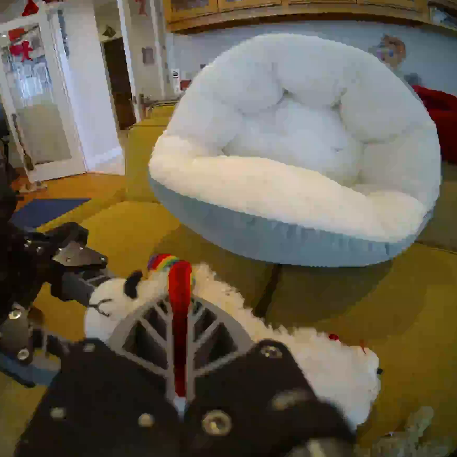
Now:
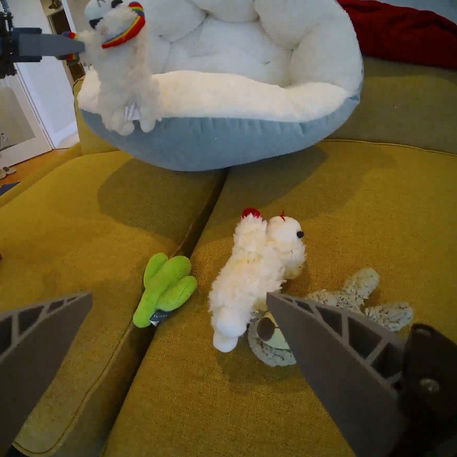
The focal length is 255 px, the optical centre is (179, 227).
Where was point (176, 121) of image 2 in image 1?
[261, 221]
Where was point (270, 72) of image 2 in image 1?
[343, 165]
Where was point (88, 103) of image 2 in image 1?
[163, 175]
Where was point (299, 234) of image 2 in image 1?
[378, 370]
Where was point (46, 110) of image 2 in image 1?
[86, 134]
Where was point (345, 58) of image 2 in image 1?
[427, 172]
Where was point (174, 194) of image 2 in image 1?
[231, 277]
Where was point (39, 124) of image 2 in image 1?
[77, 146]
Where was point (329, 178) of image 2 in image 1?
[395, 291]
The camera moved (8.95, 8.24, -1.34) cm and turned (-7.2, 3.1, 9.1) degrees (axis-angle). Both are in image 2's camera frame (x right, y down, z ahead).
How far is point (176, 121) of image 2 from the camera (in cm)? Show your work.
Match in image 1: (261, 221)
Lens distortion: small
Corrected for the turn = (261, 221) rotated by (7.2, -3.1, -9.1) degrees = (243, 177)
Shift in x = 243 - 176 = 67 px
Pixels from centre = 243 - 179 = 64 px
Depth = (focal length * move right - pixels from centre * move ahead) / shift = (255 * 8.95 - 64 * (-1.34)) / 67 = (2282.25 - (-85.76)) / 67 = 2368.01 / 67 = 35.3 cm
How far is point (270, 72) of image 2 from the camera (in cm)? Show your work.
Match in image 1: (343, 165)
Lens distortion: too large to triangulate
Depth ≈ 52.4 cm
